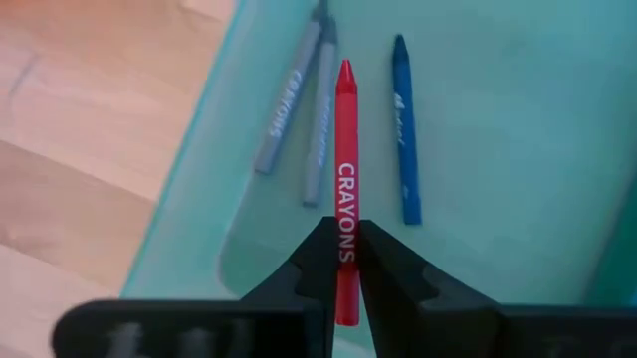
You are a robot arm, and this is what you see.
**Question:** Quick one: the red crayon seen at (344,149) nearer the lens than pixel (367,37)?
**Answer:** Yes

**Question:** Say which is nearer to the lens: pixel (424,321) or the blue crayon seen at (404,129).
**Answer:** Pixel (424,321)

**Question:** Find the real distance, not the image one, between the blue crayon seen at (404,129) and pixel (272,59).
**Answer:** 0.074 m

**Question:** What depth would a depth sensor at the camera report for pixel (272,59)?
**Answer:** 0.161 m

